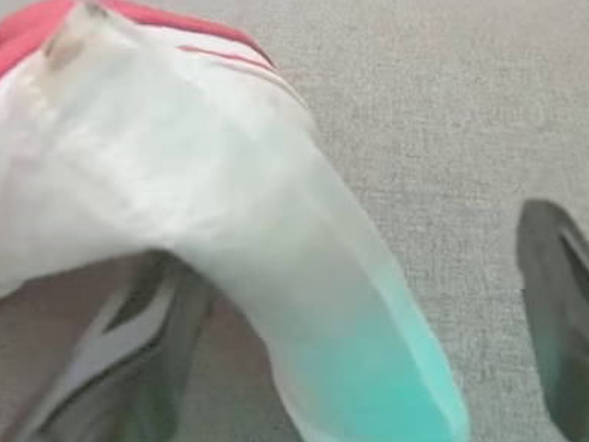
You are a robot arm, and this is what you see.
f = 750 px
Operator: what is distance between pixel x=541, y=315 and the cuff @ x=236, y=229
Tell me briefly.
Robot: Straight line: 0.040 m.
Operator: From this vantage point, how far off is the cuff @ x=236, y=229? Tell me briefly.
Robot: Around 0.098 m.
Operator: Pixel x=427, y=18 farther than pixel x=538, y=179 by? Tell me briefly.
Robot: 0.113 m.
